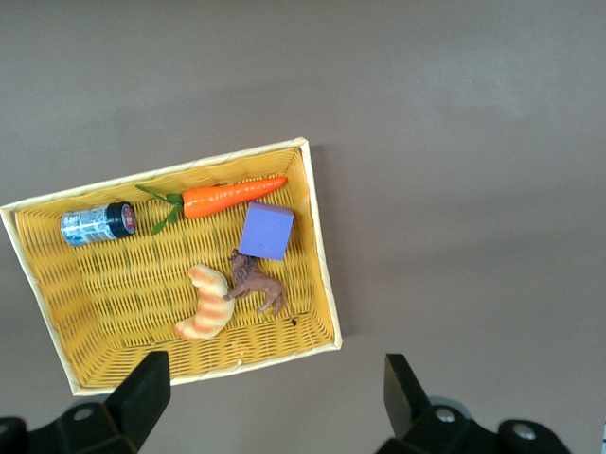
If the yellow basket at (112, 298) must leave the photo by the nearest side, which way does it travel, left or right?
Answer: Left
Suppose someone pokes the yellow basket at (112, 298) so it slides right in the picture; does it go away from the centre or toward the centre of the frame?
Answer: Toward the centre
